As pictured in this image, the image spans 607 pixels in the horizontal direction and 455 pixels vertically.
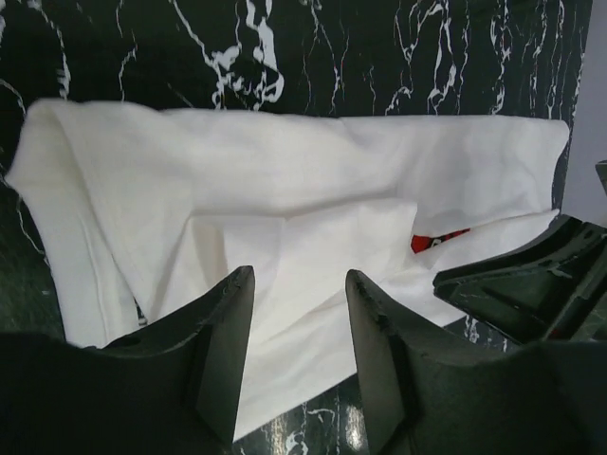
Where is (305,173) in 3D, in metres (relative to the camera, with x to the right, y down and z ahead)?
(0.001, -0.042, 0.274)

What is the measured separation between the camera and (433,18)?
1.117 ft

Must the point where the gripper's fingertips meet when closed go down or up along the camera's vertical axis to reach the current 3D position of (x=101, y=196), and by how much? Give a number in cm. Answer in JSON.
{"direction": "up", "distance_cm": 3.7}

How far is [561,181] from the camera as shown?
1.975 ft

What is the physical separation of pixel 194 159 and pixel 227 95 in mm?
49

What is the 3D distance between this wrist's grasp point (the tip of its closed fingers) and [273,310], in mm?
136

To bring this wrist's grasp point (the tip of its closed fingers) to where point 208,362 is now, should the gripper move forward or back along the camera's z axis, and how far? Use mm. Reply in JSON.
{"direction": "back", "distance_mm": 66}

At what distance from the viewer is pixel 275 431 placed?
0.319m

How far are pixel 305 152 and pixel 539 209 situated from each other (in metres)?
0.438

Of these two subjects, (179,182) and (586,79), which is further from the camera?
(586,79)

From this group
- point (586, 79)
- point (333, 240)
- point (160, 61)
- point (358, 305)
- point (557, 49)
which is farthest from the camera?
point (586, 79)

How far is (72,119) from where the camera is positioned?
6.63 inches

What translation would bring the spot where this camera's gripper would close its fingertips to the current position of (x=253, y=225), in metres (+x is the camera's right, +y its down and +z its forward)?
(-0.031, -0.023, 0.088)

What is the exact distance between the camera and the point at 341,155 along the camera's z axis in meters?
0.283

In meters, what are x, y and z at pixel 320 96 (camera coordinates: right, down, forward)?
(0.011, -0.102, 0.279)

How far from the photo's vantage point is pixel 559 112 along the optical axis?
54.5cm

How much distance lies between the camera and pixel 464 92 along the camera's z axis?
1.280 ft

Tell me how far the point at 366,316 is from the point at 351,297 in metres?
0.034

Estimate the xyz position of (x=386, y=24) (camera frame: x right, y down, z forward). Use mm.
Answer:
(68, -173, 306)

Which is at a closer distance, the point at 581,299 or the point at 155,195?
the point at 155,195

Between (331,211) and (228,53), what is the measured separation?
13.0cm

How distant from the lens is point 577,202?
0.649 metres

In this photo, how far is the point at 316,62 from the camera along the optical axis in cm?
27.2

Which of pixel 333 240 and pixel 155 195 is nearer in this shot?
pixel 155 195

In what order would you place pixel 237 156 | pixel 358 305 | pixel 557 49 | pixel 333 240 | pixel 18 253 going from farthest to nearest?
pixel 557 49 → pixel 333 240 → pixel 237 156 → pixel 18 253 → pixel 358 305

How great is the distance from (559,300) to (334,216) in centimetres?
17.0

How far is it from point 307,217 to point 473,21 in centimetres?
29.0
